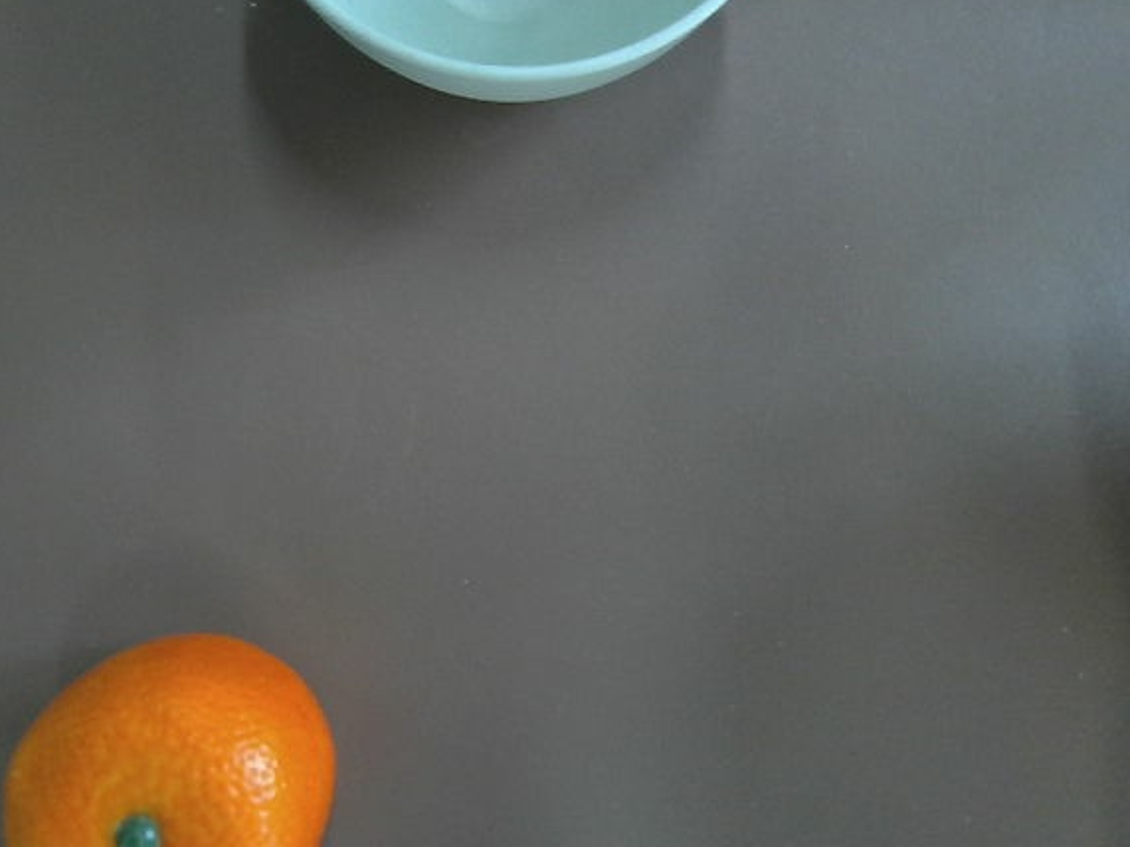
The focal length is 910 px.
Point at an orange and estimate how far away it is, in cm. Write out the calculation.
Position in the image: (171, 745)
Opposite edges: (20, 741), (333, 741)
Apparent size = 333 - 20 = 313 px
Physical size: about 7.0 cm
Depth = focal length * physical size / apparent size = 910 * 7.0 / 313 = 20.4 cm
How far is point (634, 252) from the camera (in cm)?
25.9
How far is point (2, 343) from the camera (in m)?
0.254
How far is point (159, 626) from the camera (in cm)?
24.7
